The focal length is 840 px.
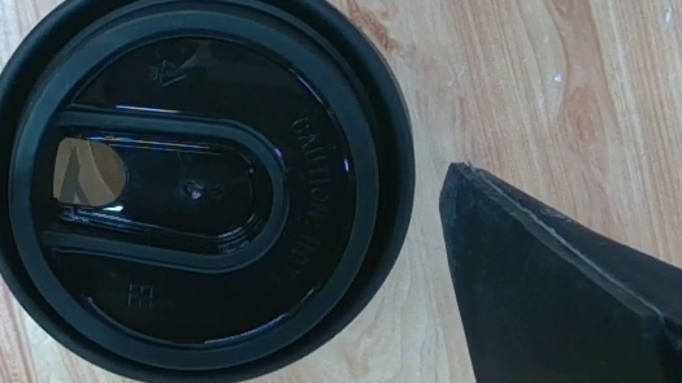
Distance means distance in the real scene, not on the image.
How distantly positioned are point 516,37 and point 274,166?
13.9 centimetres

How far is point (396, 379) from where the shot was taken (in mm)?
292

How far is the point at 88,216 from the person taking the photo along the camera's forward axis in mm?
161

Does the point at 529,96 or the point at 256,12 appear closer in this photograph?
the point at 256,12

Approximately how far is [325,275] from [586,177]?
0.475 ft

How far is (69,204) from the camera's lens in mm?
161

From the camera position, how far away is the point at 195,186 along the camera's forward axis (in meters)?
0.163

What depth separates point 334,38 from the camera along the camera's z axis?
165 mm

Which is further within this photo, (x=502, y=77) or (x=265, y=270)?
(x=502, y=77)

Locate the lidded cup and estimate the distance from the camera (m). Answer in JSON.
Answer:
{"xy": [194, 197], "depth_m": 0.163}

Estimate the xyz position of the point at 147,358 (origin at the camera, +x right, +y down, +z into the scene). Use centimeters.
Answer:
(-3.9, 3.4, 16.9)

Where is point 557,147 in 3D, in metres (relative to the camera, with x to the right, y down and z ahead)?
(0.068, -0.015, 0.284)

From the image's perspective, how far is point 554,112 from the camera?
0.282m

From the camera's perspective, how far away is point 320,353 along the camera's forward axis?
0.286m

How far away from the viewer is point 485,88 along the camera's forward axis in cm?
27.6

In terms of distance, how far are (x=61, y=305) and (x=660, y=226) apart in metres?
0.207

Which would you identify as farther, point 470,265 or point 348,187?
point 348,187

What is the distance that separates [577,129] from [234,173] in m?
0.156
